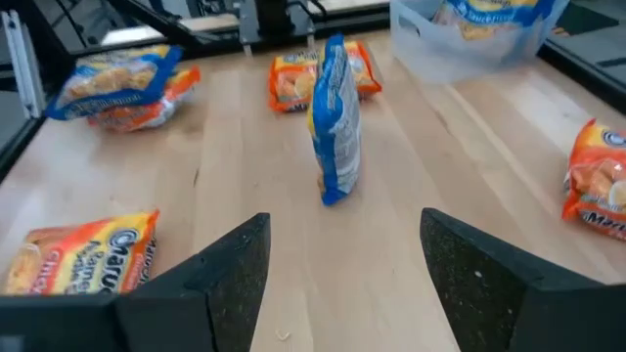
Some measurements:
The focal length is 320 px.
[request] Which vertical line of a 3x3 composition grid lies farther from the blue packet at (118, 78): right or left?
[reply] right
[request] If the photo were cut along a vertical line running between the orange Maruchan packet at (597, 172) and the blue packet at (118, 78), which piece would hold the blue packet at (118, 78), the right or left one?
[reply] left
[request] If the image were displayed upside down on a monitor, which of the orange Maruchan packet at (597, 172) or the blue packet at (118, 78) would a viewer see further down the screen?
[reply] the blue packet
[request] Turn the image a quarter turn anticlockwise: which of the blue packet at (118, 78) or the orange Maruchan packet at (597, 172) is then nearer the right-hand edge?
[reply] the orange Maruchan packet
